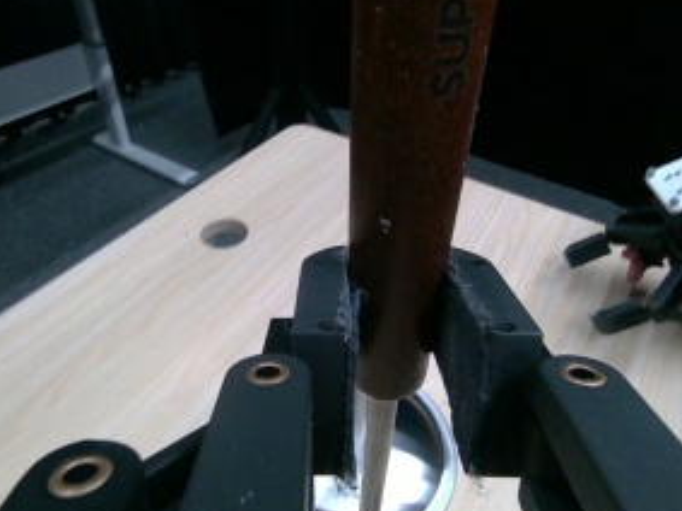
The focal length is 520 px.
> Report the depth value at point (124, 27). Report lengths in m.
2.070 m.
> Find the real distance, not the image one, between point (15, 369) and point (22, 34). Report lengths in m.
1.575 m.
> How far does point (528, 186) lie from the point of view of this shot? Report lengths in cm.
172.7 cm.
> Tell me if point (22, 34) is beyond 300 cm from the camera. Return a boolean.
False
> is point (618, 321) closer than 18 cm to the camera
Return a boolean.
False
